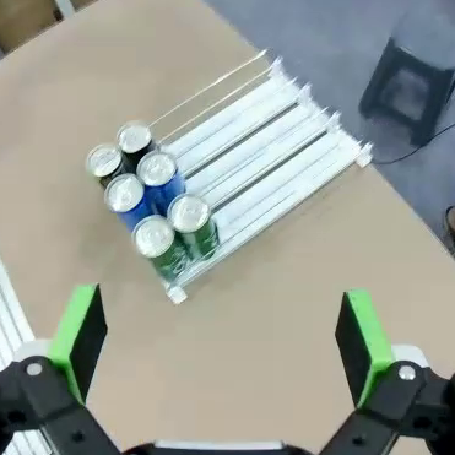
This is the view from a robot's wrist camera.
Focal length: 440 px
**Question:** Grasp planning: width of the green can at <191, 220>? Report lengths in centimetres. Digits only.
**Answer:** 4.5

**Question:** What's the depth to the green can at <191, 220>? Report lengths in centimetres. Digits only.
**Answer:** 53.7

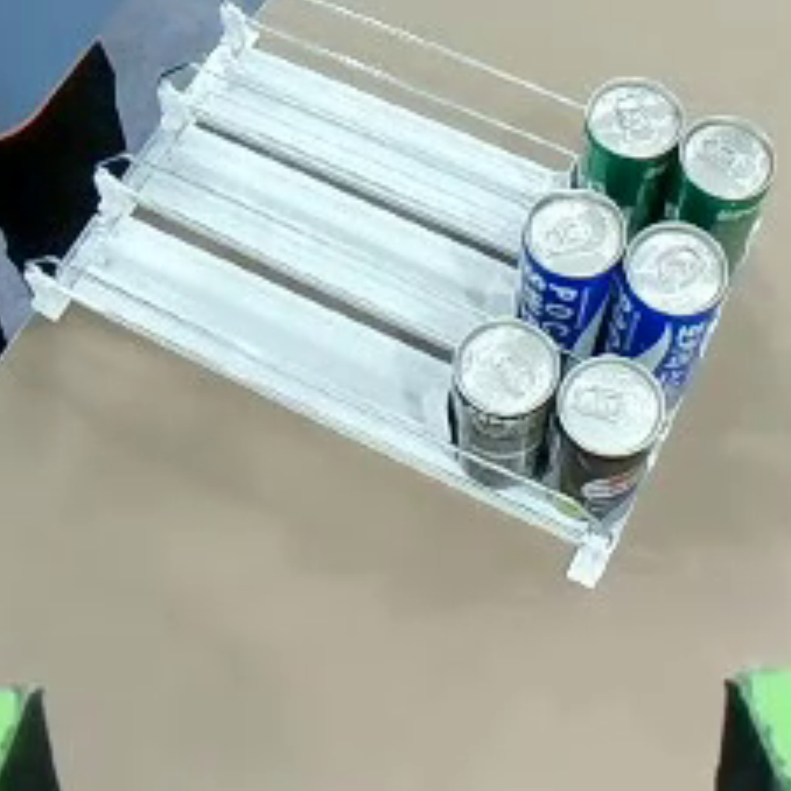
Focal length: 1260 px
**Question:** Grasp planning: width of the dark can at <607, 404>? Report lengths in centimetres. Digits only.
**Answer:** 4.7

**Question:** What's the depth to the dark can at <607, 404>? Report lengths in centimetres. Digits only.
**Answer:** 59.2

